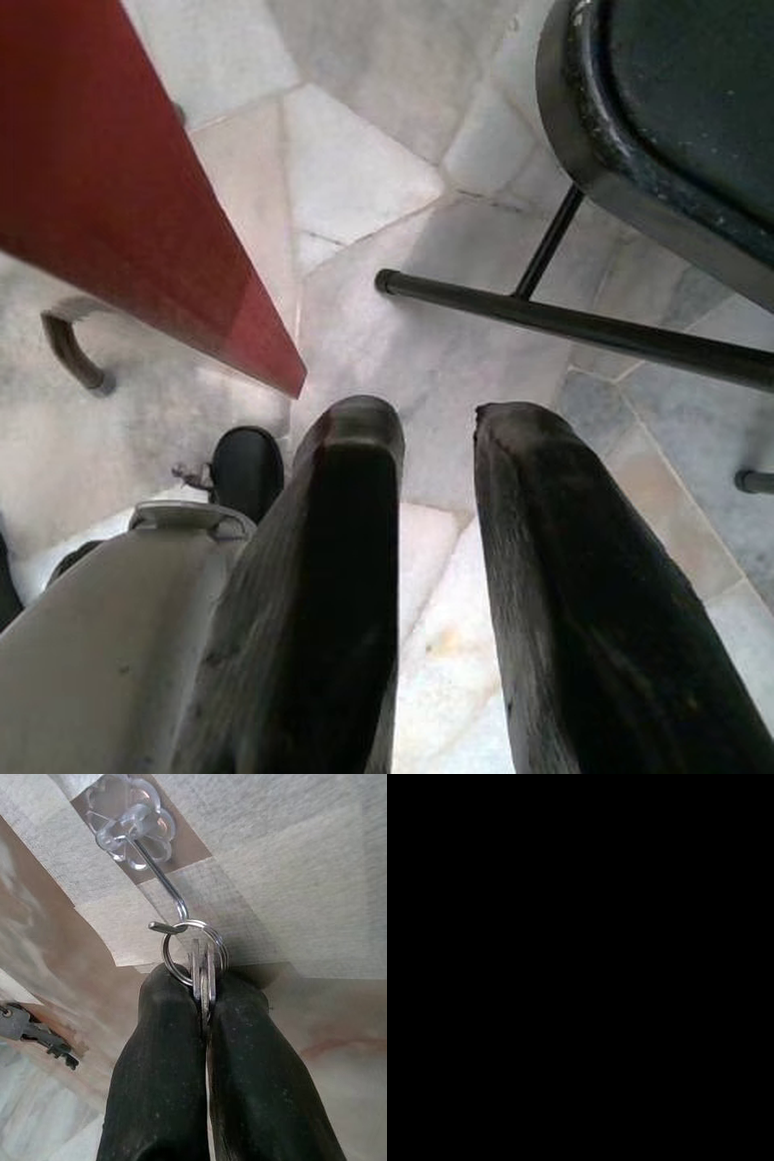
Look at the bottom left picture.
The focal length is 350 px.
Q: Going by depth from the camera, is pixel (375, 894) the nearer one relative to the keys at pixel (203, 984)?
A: yep
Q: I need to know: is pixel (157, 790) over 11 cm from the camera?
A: nope
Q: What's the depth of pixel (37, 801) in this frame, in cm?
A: 8
